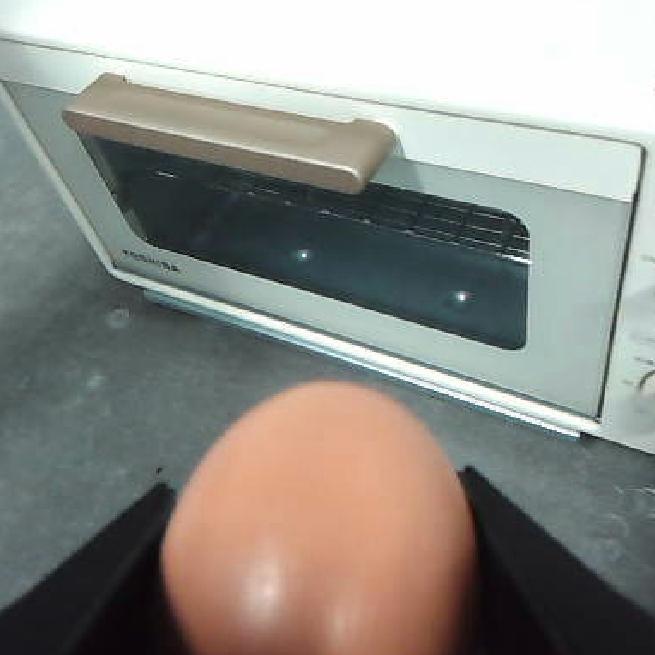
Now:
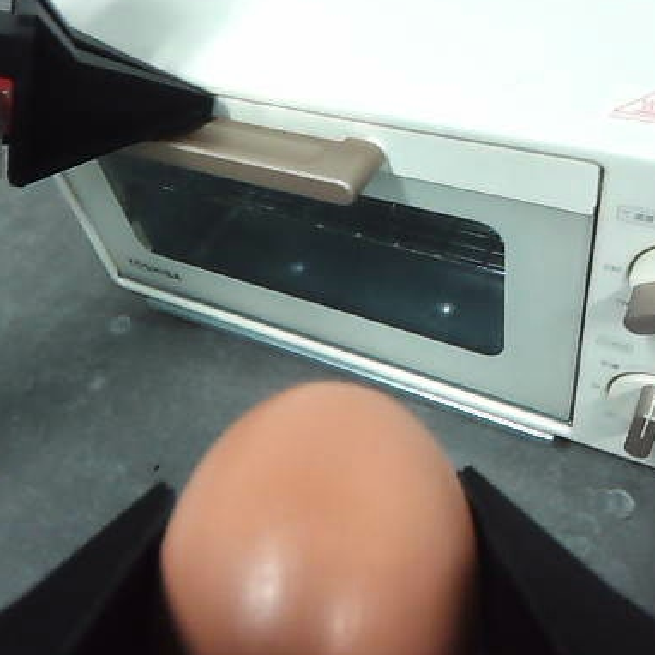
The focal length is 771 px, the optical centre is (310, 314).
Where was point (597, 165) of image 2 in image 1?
[638, 147]
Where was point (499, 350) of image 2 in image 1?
[521, 345]
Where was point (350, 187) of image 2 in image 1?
[358, 174]
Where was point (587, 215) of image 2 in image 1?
[624, 201]
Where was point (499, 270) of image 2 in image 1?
[521, 257]
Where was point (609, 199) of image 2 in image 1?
[651, 185]
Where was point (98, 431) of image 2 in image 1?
[97, 432]
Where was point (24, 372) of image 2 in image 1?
[19, 371]
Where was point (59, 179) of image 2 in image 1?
[47, 165]
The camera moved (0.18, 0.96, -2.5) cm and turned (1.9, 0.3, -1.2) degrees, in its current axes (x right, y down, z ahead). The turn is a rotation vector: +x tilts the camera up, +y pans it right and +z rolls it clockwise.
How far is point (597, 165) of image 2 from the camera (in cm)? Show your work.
Same point in image 1: (638, 147)
Lens distortion: small
With the camera's turn undone = (638, 147) rotated by (-1.9, -0.3, 1.2) degrees = (634, 181)
Parallax in x = 634 - 597 = 37 px
Pixels from centre = 634 - 310 = 324 px
Depth = (focal length · move right - pixels from centre · move ahead) / parallax = (771 · 0.18 - 324 · (-2.5)) / 37 = (138.78 - (-810)) / 37 = 948.78 / 37 = 25.6 cm
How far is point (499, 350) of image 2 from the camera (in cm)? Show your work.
Same point in image 1: (521, 345)
Lens distortion: small
With the camera's turn undone = (521, 345) rotated by (-1.9, -0.3, 1.2) degrees = (516, 375)
Parallax in y = 375 - 350 = 25 px
Pixels from centre = 375 - 314 = 61 px
Depth = (focal length · move down - pixels from centre · move ahead) / parallax = (771 · 0.96 - 61 · (-2.5)) / 25 = (740.16 - (-152.5)) / 25 = 892.66 / 25 = 35.7 cm
